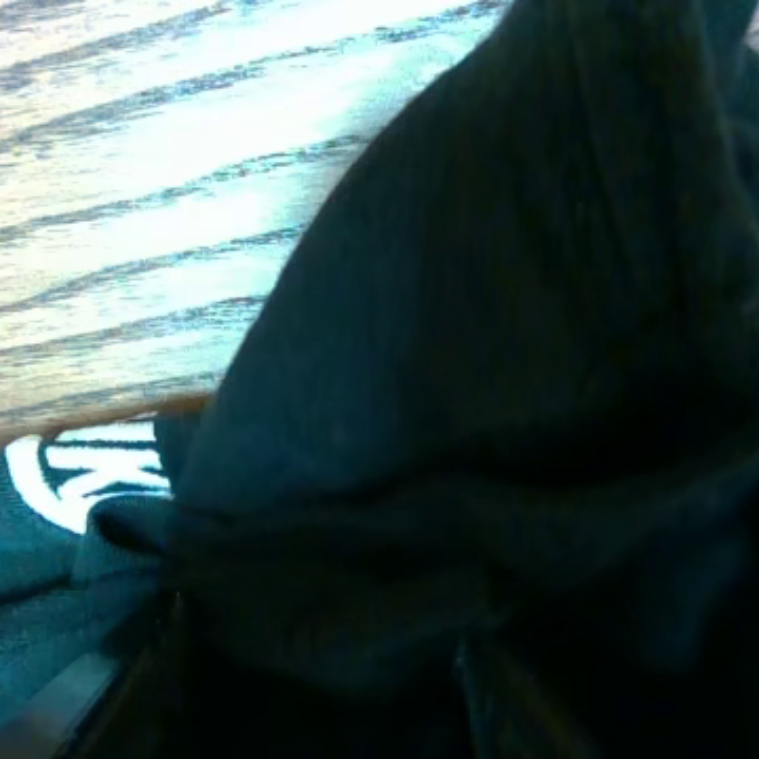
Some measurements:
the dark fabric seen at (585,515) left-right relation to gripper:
right
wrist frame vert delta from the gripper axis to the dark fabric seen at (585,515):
up 0.019 m
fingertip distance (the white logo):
0.042 m
